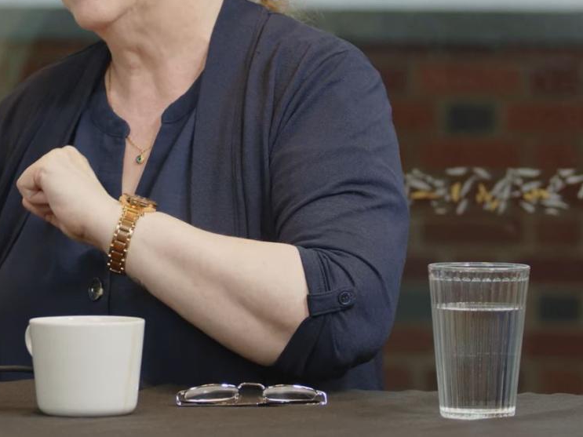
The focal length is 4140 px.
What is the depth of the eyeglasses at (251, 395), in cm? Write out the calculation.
Endpoints: (175, 394), (326, 394)
Actual size ≈ 13.2 cm
Apparent size = 326 - 175 = 151 px
Distance = focal length · actual size / apparent size = 4140 · 13.2 / 151 = 361.9 cm
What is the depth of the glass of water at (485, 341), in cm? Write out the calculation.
Endpoints: (478, 262), (478, 419)
Actual size ≈ 13.5 cm
Apparent size = 419 - 262 = 157 px
Distance = focal length · actual size / apparent size = 4140 · 13.5 / 157 = 356.0 cm
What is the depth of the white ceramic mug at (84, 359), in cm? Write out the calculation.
Endpoints: (24, 338), (144, 338)
Actual size ≈ 10.3 cm
Apparent size = 144 - 24 = 120 px
Distance = focal length · actual size / apparent size = 4140 · 10.3 / 120 = 355.4 cm
